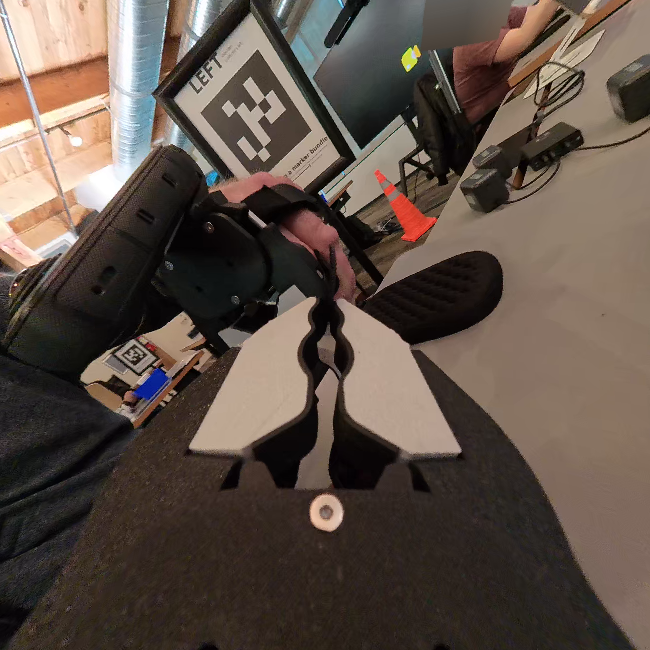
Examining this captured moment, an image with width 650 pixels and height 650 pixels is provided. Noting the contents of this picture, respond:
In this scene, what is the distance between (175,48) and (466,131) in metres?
4.031

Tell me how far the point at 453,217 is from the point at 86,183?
512.1 cm

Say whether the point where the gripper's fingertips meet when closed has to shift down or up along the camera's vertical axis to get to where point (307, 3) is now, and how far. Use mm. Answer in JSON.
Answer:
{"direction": "up", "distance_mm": 4397}

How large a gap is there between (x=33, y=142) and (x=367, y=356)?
16.076 feet

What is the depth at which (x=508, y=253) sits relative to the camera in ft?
0.982

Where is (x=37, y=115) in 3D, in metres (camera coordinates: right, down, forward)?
(-2.600, -1.896, 2.466)

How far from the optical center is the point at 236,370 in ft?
0.275

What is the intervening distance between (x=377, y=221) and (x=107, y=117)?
3819mm

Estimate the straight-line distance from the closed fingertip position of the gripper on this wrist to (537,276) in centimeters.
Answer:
22.1

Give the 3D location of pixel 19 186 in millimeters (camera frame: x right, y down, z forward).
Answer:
(-3736, -1701, 3339)

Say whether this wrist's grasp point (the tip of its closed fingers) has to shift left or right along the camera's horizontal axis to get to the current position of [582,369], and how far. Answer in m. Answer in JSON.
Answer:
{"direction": "right", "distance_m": 0.158}

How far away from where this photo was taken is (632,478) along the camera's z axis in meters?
0.123

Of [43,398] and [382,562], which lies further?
[43,398]

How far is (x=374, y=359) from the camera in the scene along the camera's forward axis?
0.090 metres

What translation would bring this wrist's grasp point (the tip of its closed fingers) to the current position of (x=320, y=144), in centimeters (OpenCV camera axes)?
(-1.0, -35.5, 41.1)

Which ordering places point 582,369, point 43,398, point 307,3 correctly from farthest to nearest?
point 307,3 → point 43,398 → point 582,369

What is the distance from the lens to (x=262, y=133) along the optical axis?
21.20 inches

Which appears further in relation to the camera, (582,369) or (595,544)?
(582,369)

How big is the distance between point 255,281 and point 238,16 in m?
0.591

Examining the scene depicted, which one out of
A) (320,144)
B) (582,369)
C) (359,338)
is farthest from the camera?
(320,144)

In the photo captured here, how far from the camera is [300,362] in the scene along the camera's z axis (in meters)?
0.088

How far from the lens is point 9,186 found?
10.743 ft

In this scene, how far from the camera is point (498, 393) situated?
19.4 cm

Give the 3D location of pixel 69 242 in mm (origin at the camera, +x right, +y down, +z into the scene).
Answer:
(-3825, -1238, 4078)

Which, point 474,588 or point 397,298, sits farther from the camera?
point 397,298

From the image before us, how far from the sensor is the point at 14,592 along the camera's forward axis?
212 millimetres

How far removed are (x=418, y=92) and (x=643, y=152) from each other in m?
1.854
